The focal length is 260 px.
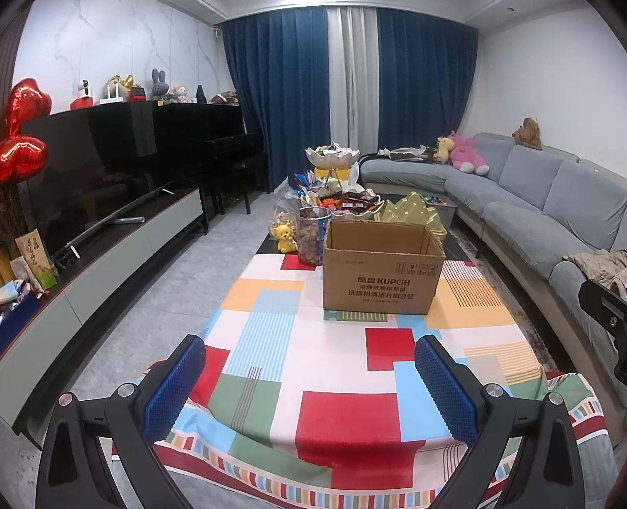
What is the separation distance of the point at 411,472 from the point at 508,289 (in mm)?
1358

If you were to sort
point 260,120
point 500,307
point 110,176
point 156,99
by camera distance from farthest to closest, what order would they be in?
point 260,120 > point 156,99 > point 110,176 > point 500,307

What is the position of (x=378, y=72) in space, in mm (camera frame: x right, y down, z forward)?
(734, -2074, 2275)

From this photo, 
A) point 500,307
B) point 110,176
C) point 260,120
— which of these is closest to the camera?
point 500,307

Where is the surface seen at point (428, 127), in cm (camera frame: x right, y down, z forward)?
(135.6, -150.5, 251.9)

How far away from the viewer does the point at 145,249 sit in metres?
1.221

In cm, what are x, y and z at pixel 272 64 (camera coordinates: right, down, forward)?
(-45.2, -215.9, 226.9)

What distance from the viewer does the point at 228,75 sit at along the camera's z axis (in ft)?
8.050

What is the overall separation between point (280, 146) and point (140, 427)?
3002 mm

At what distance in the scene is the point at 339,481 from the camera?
266 mm

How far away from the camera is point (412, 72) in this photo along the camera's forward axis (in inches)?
87.38

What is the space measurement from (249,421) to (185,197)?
5.398 feet

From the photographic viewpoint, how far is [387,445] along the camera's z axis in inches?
10.81

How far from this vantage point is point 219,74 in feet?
8.020

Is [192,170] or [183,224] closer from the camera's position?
[183,224]

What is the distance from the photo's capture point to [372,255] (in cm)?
45.2

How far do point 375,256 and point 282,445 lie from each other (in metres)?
0.355

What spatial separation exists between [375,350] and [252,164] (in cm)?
228.9

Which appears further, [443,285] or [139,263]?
[139,263]

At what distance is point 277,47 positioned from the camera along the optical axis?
85.38 inches

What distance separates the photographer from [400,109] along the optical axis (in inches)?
97.22

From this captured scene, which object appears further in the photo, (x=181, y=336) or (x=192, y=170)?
(x=192, y=170)

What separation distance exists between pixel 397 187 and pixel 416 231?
169.9 centimetres
